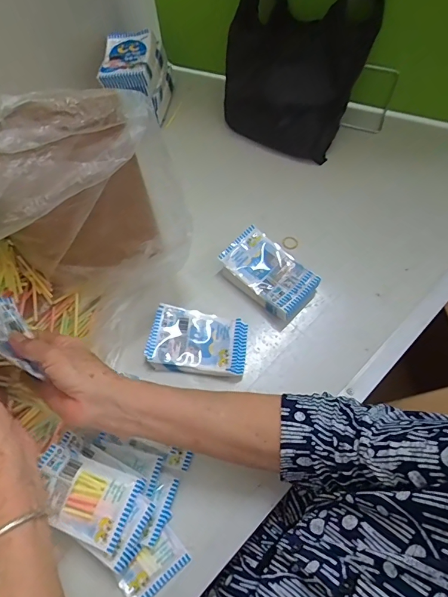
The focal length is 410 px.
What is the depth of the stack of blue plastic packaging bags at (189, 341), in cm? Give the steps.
Edges: (148, 336), (246, 348)
True size ≈ 12.0 cm
Size in pixels = √((246 - 148)² + (348 - 336)²) = 99 px
Depth = focal length × true size / size in pixels = 410 × 12.0 / 99 = 49.7 cm
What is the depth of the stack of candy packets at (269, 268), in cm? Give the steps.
Edges: (230, 243), (306, 305)
True size ≈ 12.6 cm
Size in pixels = √((306 - 230)² + (305 - 243)²) = 98 px
Depth = focal length × true size / size in pixels = 410 × 12.6 / 98 = 52.7 cm
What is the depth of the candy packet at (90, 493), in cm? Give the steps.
Edges: (38, 465), (133, 508)
True size ≈ 10.1 cm
Size in pixels = √((133 - 38)² + (508 - 465)²) = 104 px
Depth = focal length × true size / size in pixels = 410 × 10.1 / 104 = 39.8 cm
